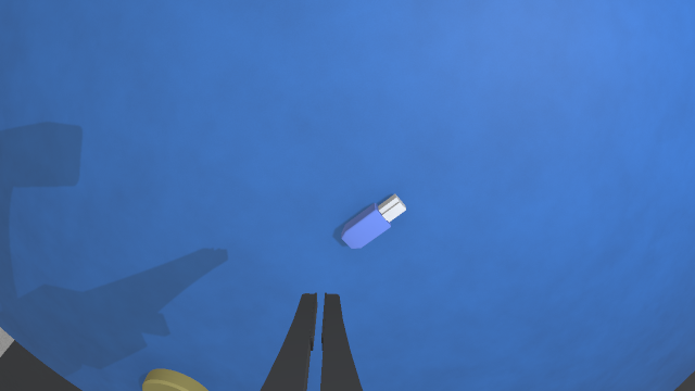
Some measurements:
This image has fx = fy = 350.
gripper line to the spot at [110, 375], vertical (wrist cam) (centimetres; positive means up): -26
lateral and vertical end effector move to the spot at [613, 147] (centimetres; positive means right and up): (+22, +4)
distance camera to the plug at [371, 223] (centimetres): 23
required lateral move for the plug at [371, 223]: right
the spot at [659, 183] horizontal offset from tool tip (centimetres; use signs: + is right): +29
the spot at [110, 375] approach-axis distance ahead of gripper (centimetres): 11
